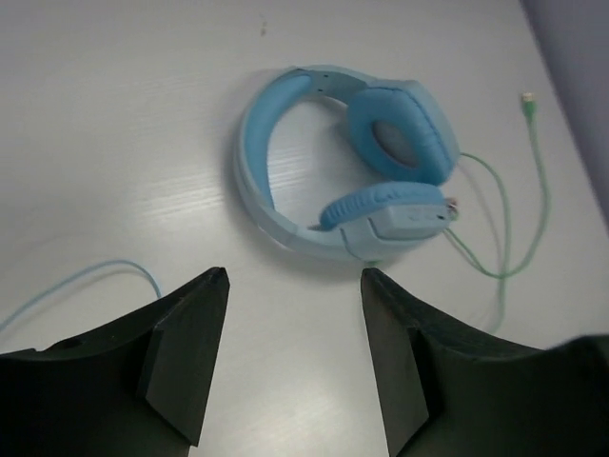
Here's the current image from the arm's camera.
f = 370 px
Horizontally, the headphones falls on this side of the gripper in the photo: right
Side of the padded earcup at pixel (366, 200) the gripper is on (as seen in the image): left
